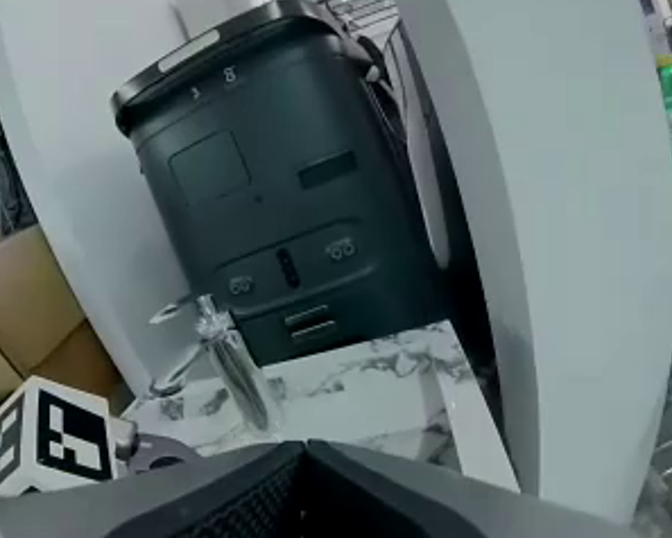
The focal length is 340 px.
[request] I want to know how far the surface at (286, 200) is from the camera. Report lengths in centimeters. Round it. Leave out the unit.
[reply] 65
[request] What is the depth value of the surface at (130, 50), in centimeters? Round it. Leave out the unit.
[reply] 99
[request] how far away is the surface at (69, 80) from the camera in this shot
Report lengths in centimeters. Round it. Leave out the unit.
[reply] 69
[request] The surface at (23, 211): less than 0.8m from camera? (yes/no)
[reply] No
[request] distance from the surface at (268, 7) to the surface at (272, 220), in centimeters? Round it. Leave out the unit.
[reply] 39
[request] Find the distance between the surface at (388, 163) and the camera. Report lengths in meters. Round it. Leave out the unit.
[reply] 0.68
